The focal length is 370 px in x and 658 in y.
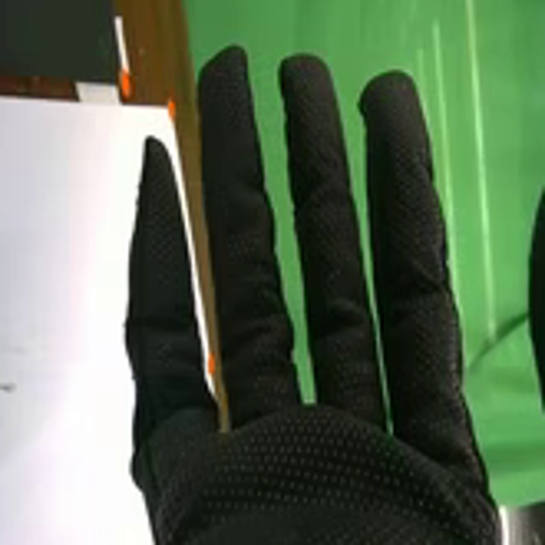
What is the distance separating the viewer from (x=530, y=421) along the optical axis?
1.196 m

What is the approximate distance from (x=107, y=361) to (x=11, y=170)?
0.289ft

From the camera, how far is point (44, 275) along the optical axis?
0.231 m

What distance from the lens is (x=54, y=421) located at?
22.6 cm

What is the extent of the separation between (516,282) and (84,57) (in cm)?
129.2

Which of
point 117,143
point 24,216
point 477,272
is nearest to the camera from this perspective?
point 24,216

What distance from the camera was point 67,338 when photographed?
0.242 meters

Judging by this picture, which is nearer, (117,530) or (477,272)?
(117,530)

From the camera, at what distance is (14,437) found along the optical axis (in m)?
0.205

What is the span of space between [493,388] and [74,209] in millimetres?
1332

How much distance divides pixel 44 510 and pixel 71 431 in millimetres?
29

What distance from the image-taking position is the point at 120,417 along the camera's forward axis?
0.899 feet

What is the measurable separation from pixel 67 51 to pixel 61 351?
0.116m

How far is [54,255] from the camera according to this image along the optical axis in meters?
0.238

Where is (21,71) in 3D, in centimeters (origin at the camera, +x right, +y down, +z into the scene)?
(-14.6, -6.6, 23.1)

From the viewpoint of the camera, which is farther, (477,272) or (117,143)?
(477,272)

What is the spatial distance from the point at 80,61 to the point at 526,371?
1.380 meters

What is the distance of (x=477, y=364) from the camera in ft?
4.021

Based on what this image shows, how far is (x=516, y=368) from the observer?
1193 millimetres

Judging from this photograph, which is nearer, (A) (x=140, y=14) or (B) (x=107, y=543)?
(B) (x=107, y=543)

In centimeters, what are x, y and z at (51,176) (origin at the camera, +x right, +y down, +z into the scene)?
(-13.5, -3.3, 24.2)

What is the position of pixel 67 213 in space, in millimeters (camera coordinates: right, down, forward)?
(-129, -21, 251)

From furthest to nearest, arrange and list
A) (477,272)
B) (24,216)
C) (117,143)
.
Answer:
(477,272)
(117,143)
(24,216)
